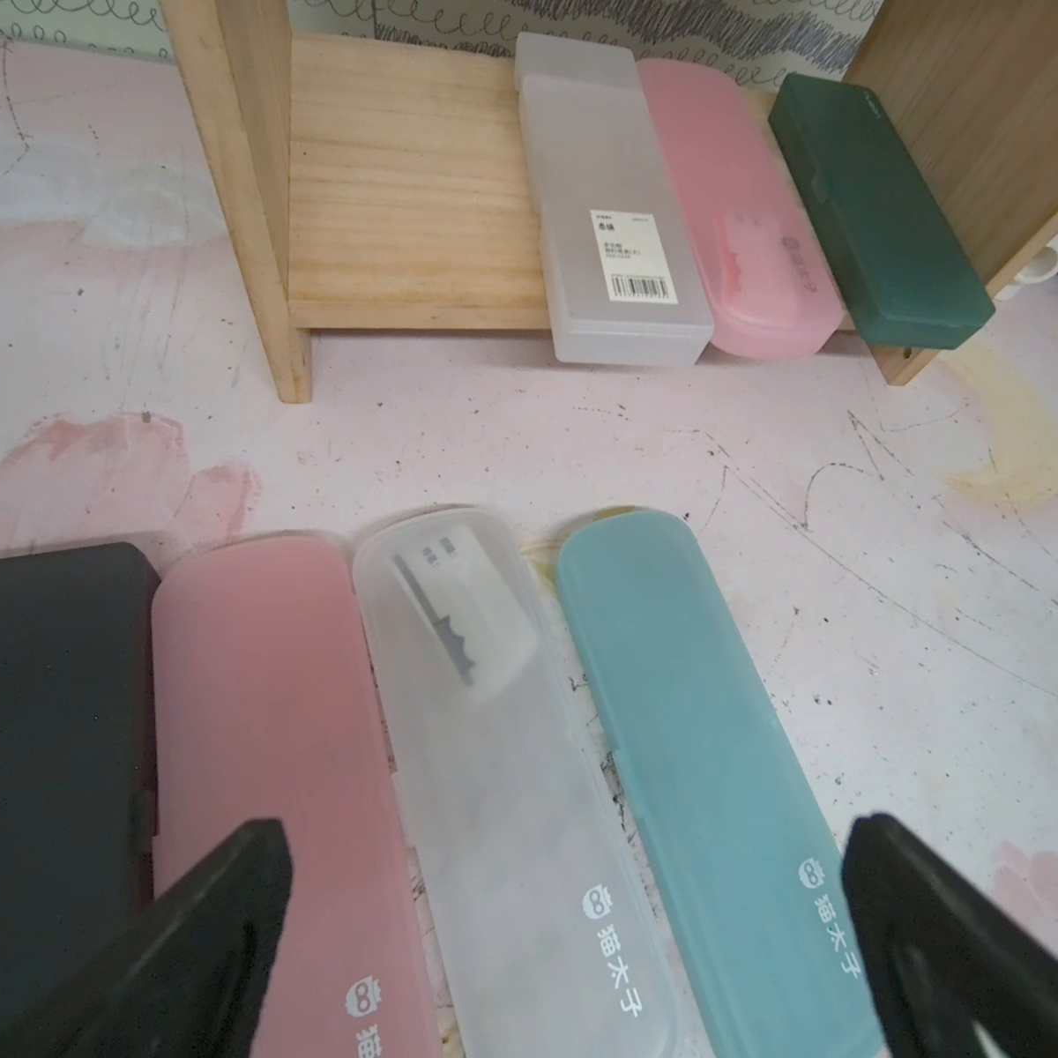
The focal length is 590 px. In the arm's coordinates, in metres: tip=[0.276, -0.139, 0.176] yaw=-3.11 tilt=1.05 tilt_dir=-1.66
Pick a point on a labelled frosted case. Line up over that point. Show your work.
Labelled frosted case: pixel (534, 887)
Spot straight below the gripper: (491, 889)
Gap right in the picture ~ 0.016 m
Gap up in the picture ~ 0.000 m
Picture right, in the arm's axes = (cos(yaw), sin(yaw)) = (cos(-3.11), sin(-3.11)) = (-1.000, -0.032)
Picture up, in the arm's axes = (-sin(yaw), cos(yaw)) = (0.032, -1.000)
Move = gap right * picture right + gap up * picture up = 0.016 * (-1.000, -0.032) + 0.000 * (0.032, -1.000) = (-0.016, -0.001) m
Goal = tip + move = (0.276, -0.139) + (-0.016, -0.001) = (0.260, -0.140) m
Length of the move = sqrt((-0.016)**2 + (-0.001)**2) = 0.016 m
Lined up already (within 0.02 m)? 0.016 < 0.02, so yes
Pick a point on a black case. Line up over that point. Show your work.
Black case: pixel (11, 879)
Spot straight below the gripper: (491, 889)
Gap right in the picture ~ -0.150 m
Gap up in the picture ~ 0.002 m
Picture right, in the arm's axes = (cos(yaw), sin(yaw)) = (cos(-3.11), sin(-3.11)) = (-1.000, -0.032)
Picture up, in the arm's axes = (-sin(yaw), cos(yaw)) = (0.032, -1.000)
Move = gap right * picture right + gap up * picture up = -0.150 * (-1.000, -0.032) + 0.002 * (0.032, -1.000) = (0.150, 0.003) m
Goal = tip + move = (0.276, -0.139) + (0.150, 0.003) = (0.426, -0.136) m
Length of the move = sqrt(0.150**2 + 0.003**2) = 0.150 m
Lined up already (within 0.02 m)? 0.150 >= 0.02, so no
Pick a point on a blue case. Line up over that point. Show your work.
Blue case: pixel (740, 846)
Spot straight below the gripper: (491, 889)
Gap right in the picture ~ 0.101 m
Gap up in the picture ~ 0.014 m
Picture right, in the arm's axes = (cos(yaw), sin(yaw)) = (cos(-3.11), sin(-3.11)) = (-1.000, -0.032)
Picture up, in the arm's axes = (-sin(yaw), cos(yaw)) = (0.032, -1.000)
Move = gap right * picture right + gap up * picture up = 0.101 * (-1.000, -0.032) + 0.014 * (0.032, -1.000) = (-0.101, -0.017) m
Goal = tip + move = (0.276, -0.139) + (-0.101, -0.017) = (0.175, -0.156) m
Length of the move = sqrt((-0.101)**2 + (-0.017)**2) = 0.102 m
Lined up already (within 0.02 m)? 0.102 >= 0.02, so no
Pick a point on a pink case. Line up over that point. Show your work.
Pink case: pixel (270, 729)
Spot straight below the gripper: (491, 889)
Gap right in the picture ~ -0.087 m
Gap up in the picture ~ 0.048 m
Picture right, in the arm's axes = (cos(yaw), sin(yaw)) = (cos(-3.11), sin(-3.11)) = (-1.000, -0.032)
Picture up, in the arm's axes = (-sin(yaw), cos(yaw)) = (0.032, -1.000)
Move = gap right * picture right + gap up * picture up = -0.087 * (-1.000, -0.032) + 0.048 * (0.032, -1.000) = (0.089, -0.045) m
Goal = tip + move = (0.276, -0.139) + (0.089, -0.045) = (0.365, -0.184) m
Length of the move = sqrt(0.089**2 + (-0.045)**2) = 0.100 m
Lined up already (within 0.02 m)? 0.100 >= 0.02, so no
